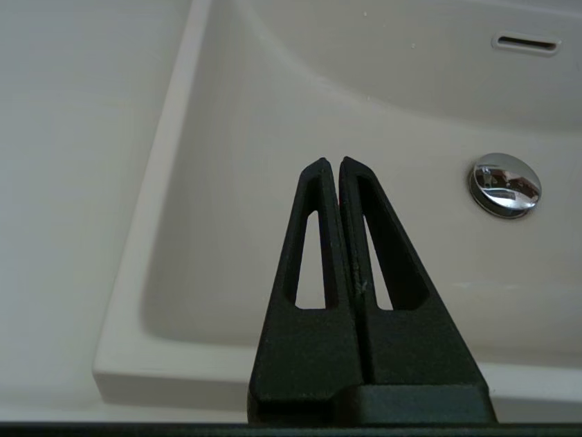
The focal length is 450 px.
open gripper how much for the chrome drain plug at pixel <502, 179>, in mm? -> Roughly 69 mm.
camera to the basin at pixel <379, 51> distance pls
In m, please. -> 0.442 m, roughly.
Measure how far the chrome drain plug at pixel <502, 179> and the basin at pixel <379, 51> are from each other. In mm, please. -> That's roughly 176 mm.
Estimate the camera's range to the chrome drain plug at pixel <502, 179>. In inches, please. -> The depth is 17.3 in.
